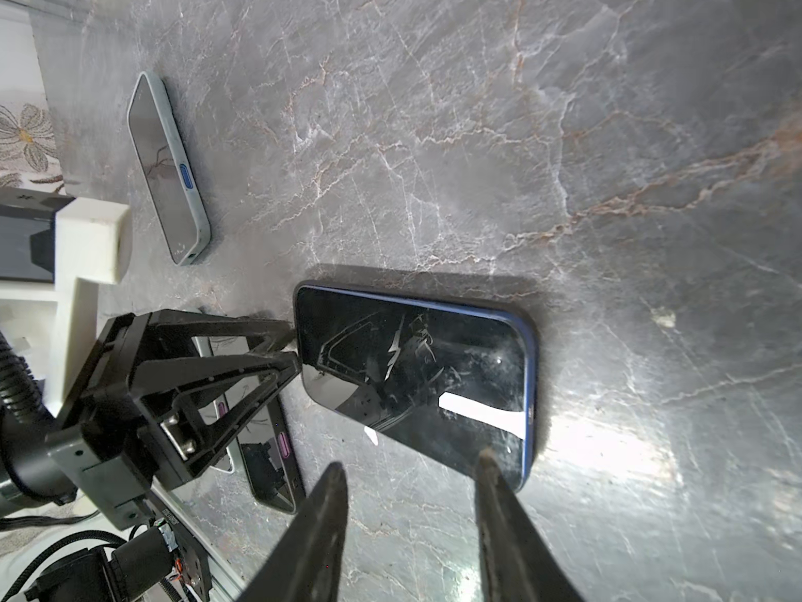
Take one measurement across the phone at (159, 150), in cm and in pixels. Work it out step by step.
Physical size ≈ 15.7 cm
Opposite edges: (137, 80), (195, 258)
Size in the image = √((195 - 137)² + (258 - 80)²) = 187 px
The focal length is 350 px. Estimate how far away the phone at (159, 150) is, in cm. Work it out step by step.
Depth = focal length × physical size / size in the image = 350 × 15.7 / 187 = 29.4 cm
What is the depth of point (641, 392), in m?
0.12
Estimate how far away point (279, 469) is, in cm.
27.0
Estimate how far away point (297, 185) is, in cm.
21.9
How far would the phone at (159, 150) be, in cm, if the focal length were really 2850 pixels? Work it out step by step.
Depth = focal length × physical size / size in the image = 2850 × 15.7 / 187 = 239.3 cm
